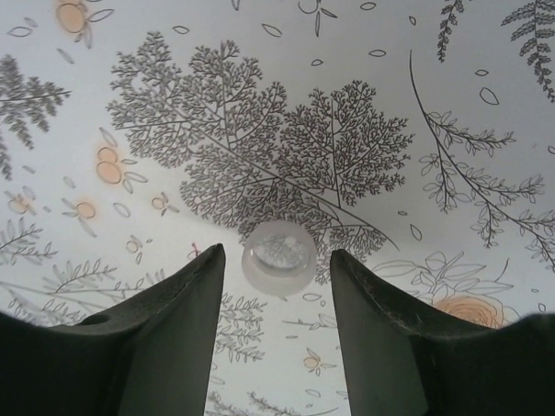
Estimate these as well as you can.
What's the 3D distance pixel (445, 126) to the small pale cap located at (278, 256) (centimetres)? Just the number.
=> 8.8
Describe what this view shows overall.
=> A pale surface printed with dark fern-like sprigs, leaf outlines and some orange dots fills the view. A small, round, whitish translucent object sits on it near the middle. Two dark gripper fingers reach in from the bottom corners, one on either side of the lower part of the scene.
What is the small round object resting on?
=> It is resting on a pale surface printed with a leafy pattern.
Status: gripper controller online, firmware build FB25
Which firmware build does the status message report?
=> FB25
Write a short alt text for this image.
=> Two dark gripper fingers near a small round whitish object on a pale, leaf-patterned surface.
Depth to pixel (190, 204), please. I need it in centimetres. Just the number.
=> 16.0
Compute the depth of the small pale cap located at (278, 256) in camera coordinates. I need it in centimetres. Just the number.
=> 16.7
